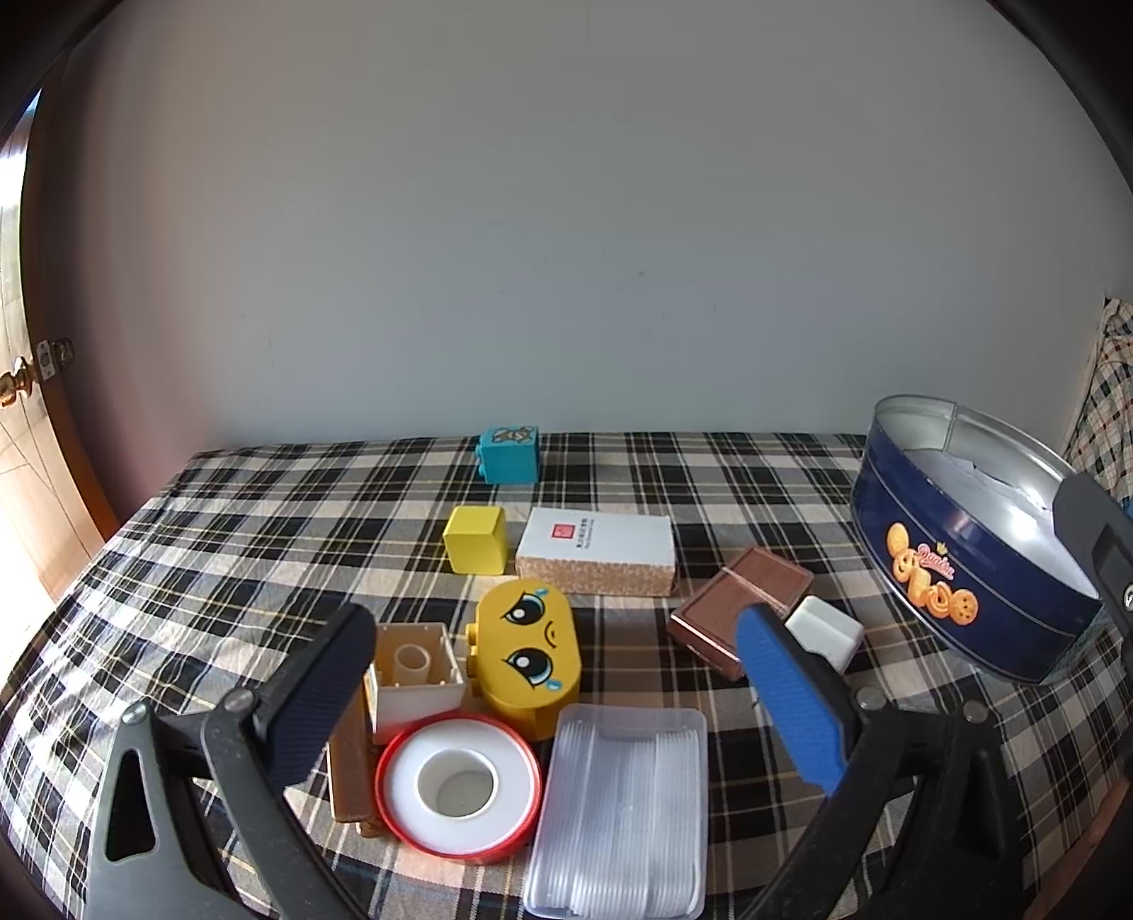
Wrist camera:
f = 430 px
<question>If a pan meant to centre the blue cookie tin at column 918, row 493 went the right way but far too far, which edge of the view would the blue cookie tin at column 918, row 493 drift toward, right or left?</question>
<answer>left</answer>
<question>In a camera frame with z pointing forward, is the z-offset from the red-rimmed tape roll to the teal cube at column 505, row 451 positive or negative?</question>
<answer>positive</answer>
<question>To tow the blue cookie tin at column 918, row 493 toward the nearer side edge of the picture, do you pull it left?</question>
<answer>no</answer>
<question>If they were exactly equal in size, which would fill less of the frame: the red-rimmed tape roll or the teal cube at column 505, row 451?</question>
<answer>the teal cube</answer>
<question>Were the photo printed and hung upside down on a wall, which of the teal cube at column 505, row 451 or the cream hollow block at column 415, row 679 would be seen nearer the ceiling?</question>
<answer>the cream hollow block</answer>
